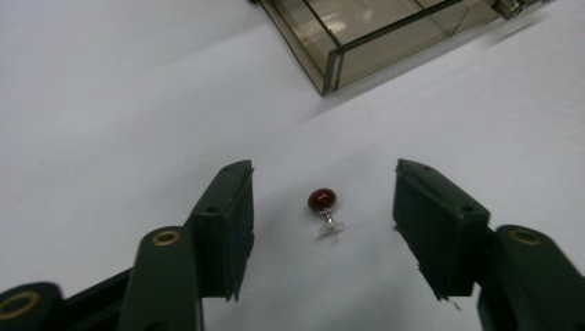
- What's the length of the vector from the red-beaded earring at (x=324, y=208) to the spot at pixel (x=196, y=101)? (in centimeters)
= 8.2
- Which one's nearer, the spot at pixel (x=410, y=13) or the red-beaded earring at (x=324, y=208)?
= red-beaded earring at (x=324, y=208)
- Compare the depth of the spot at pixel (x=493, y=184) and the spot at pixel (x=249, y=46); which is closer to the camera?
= spot at pixel (x=493, y=184)
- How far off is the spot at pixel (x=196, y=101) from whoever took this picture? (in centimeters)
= 14.7
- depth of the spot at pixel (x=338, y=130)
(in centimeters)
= 13.9
